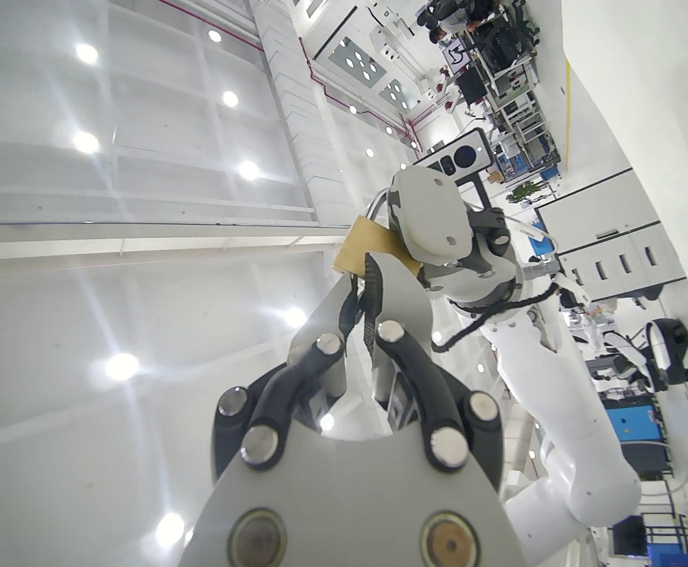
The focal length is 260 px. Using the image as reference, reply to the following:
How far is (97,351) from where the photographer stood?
2.797 m

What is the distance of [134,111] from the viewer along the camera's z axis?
359.1 cm

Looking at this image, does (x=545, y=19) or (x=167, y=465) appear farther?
(x=167, y=465)

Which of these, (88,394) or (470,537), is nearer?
(470,537)

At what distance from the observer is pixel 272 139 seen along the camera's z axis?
493.9 cm

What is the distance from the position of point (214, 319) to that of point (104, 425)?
168.1 centimetres

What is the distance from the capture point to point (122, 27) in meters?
3.680

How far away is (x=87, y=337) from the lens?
9.103 feet

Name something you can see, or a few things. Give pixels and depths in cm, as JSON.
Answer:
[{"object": "padlock", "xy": [365, 245], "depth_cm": 14.0}]

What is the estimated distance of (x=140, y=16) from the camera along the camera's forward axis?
388.1cm

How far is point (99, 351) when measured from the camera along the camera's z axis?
2813mm

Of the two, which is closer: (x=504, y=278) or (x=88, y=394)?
(x=504, y=278)

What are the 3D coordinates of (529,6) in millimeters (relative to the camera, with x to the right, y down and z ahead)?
(2171, -3099, 2654)

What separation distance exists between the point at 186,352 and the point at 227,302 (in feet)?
2.805

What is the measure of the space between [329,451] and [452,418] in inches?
1.27

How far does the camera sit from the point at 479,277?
17.5 centimetres

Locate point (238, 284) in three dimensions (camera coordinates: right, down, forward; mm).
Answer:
(-1621, 201, 3934)

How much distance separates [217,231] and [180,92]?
8.995 feet
